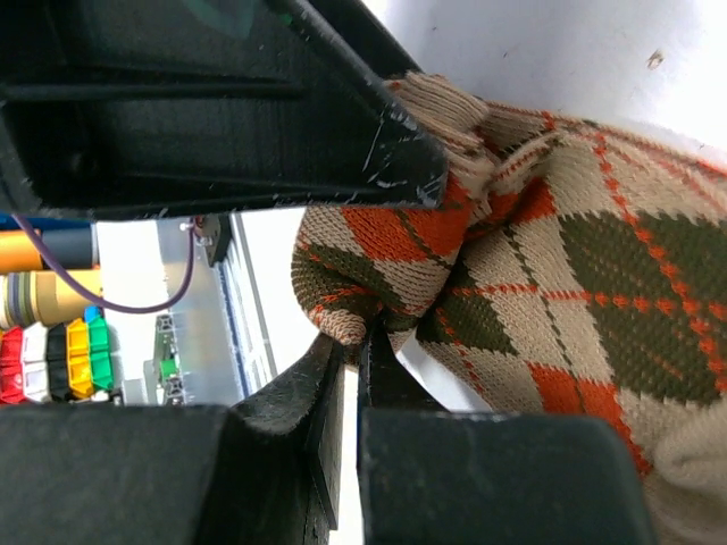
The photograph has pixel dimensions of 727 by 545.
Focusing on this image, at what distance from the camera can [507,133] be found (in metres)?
0.110

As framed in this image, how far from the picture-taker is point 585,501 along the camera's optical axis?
0.097 ft

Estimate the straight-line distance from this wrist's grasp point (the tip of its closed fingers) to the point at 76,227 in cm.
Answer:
280.7

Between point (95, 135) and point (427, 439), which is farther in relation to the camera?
point (95, 135)

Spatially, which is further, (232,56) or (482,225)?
(482,225)

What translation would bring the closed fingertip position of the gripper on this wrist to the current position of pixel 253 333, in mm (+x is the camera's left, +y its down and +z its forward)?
(89, 31, 203)

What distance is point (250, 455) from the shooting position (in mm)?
44

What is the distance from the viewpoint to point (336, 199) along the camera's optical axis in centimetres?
9.3

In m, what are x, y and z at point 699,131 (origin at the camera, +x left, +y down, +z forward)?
(-0.060, -0.026, 0.082)

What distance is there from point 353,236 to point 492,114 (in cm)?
4.6

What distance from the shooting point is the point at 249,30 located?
0.253ft

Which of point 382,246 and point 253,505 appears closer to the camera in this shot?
point 253,505

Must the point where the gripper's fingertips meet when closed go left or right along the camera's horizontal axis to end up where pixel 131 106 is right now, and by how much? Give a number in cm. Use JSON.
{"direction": "left", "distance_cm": 4.1}

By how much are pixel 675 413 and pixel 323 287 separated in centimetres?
8.3

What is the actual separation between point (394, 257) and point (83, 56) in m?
0.076

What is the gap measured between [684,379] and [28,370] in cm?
265.8

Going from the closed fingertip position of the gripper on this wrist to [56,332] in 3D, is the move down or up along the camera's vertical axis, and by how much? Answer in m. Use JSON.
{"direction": "down", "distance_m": 0.295}

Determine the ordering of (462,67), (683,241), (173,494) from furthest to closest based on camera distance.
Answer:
(462,67), (683,241), (173,494)

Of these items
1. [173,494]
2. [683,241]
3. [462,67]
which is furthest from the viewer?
[462,67]

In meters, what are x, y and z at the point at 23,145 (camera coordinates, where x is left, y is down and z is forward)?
(0.061, -0.022, 0.077)

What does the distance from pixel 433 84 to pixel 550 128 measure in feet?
0.093

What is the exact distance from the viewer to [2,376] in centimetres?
205.1

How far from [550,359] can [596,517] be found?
0.078 metres

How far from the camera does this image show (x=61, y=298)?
235.7 cm

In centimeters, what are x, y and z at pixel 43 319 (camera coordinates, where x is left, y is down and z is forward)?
(174.4, 26.2, 234.1)

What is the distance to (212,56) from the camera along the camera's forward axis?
0.262 ft

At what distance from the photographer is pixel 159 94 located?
0.079m
